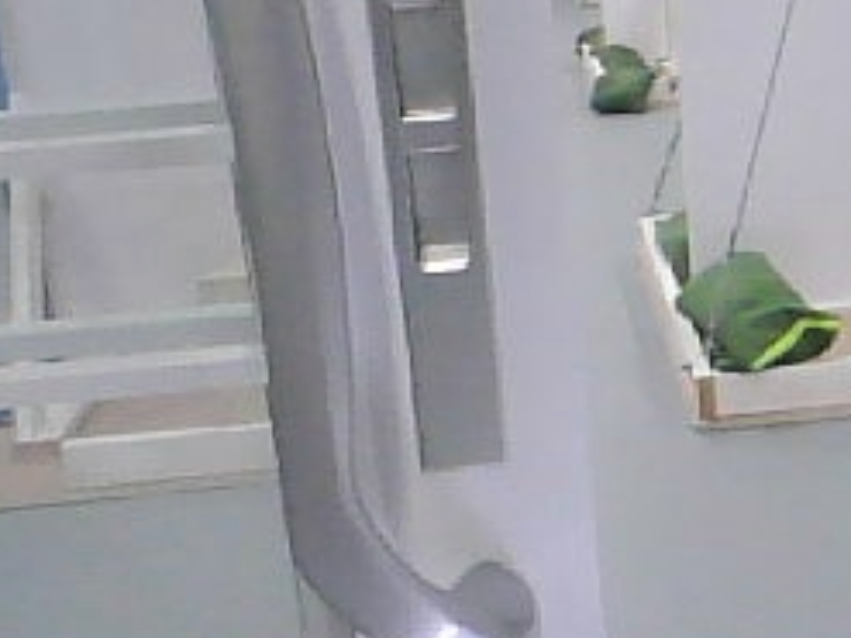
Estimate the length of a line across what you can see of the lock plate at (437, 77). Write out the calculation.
True span ~ 2.5 cm
Endpoints: (382, 84), (467, 74)
Span in the image = sqrt((467 - 382)**2 + (84 - 74)**2) = 86 px
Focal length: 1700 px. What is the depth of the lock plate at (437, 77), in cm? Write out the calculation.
Distance = focal length * true span / span in the image = 1700 * 2.5 / 86 = 49.4 cm
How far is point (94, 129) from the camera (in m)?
0.54
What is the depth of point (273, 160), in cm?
44.8
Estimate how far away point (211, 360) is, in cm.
57.5
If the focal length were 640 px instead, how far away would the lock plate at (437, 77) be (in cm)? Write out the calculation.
Distance = focal length * true span / span in the image = 640 * 2.5 / 86 = 18.6 cm
